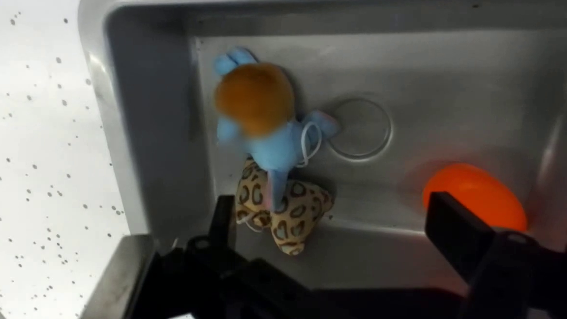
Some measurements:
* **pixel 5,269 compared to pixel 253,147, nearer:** Pixel 253,147.
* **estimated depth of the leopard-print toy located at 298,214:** 0.219 m.
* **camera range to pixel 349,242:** 0.233 m.
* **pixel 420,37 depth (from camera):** 0.201 m.
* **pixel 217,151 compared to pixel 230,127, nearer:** Pixel 230,127.
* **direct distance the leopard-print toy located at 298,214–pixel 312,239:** 0.029 m.
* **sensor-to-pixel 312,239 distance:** 0.237 m.
